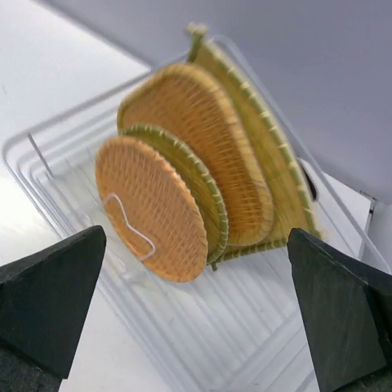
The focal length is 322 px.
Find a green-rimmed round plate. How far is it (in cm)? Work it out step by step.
Position in the image: (212, 205)
Edge pixels: (144, 124), (226, 243)
Size in pixels = sqrt((226 - 144)^2 + (243 - 124)^2) = 145 px
Real size ≈ 14.6 cm
Depth = focal length * real size / size in pixels = 322 * 14.6 / 145 = 32.4 cm
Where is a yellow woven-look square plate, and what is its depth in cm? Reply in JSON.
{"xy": [273, 156], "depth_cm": 28.1}
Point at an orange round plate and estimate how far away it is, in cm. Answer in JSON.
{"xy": [147, 208], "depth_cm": 33.3}
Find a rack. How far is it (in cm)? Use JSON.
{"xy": [46, 163], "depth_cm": 41.1}
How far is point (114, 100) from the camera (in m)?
0.466
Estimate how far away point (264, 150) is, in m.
0.286
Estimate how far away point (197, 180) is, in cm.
31.2
